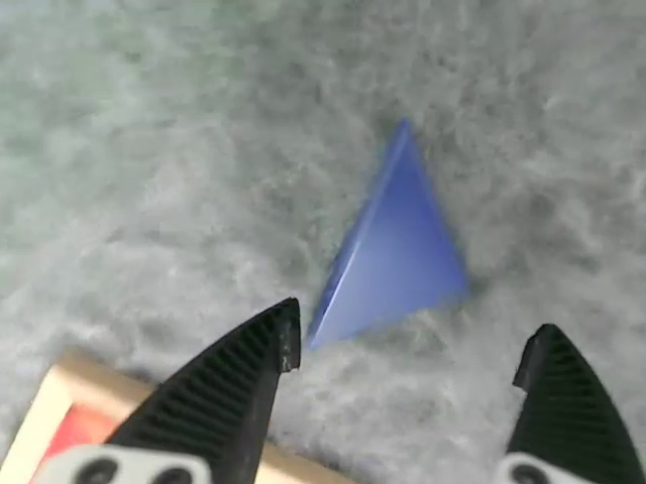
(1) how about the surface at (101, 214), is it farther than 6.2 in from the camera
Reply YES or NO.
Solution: NO.
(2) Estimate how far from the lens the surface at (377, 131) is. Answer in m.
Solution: It's 0.109 m away.
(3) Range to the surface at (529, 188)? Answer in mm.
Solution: About 114 mm from the camera.
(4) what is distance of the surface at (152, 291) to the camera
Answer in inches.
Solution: The surface at (152, 291) sits about 5.3 in away.
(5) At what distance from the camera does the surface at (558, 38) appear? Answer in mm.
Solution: Roughly 99 mm.
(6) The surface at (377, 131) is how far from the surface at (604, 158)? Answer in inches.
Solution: Straight line: 2.1 in.
